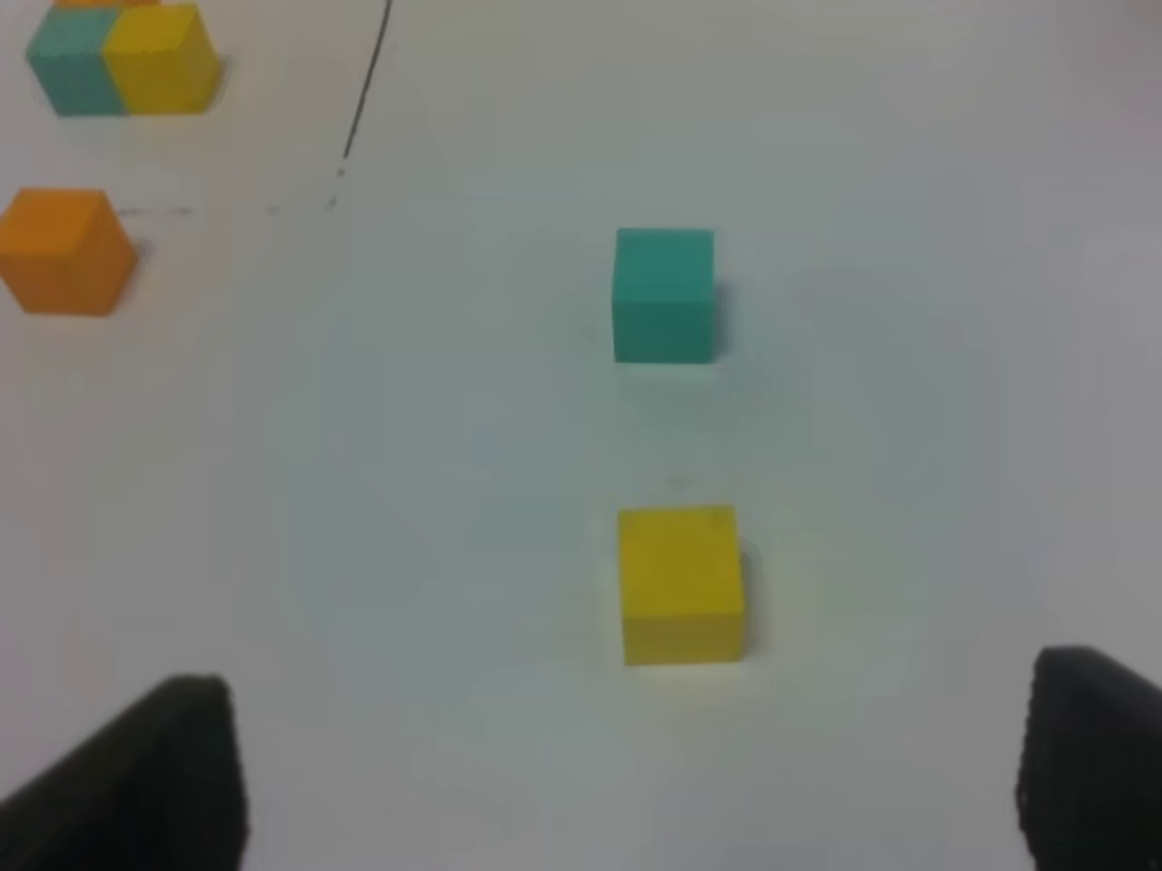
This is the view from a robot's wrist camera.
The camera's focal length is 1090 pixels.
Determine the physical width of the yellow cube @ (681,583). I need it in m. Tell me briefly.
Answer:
Something like 0.040 metres.
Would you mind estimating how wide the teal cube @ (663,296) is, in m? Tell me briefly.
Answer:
Best guess: 0.041 metres.
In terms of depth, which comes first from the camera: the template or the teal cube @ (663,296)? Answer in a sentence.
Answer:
The teal cube is closer to the camera.
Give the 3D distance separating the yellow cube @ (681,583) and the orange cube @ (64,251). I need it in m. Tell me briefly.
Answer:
Roughly 0.294 metres.
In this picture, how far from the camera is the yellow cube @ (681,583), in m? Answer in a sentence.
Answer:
It's 0.355 metres away.
